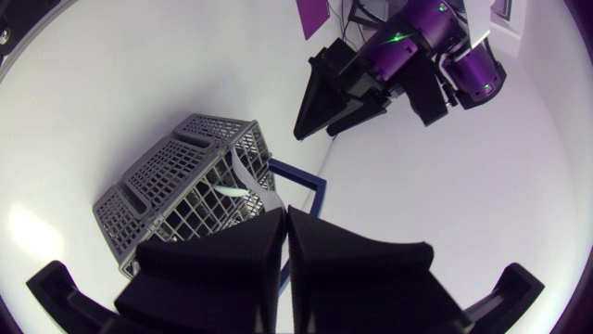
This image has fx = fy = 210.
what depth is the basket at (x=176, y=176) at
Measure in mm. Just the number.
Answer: 191
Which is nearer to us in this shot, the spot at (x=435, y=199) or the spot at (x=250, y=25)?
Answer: spot at (x=250, y=25)
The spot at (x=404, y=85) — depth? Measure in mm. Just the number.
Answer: 155
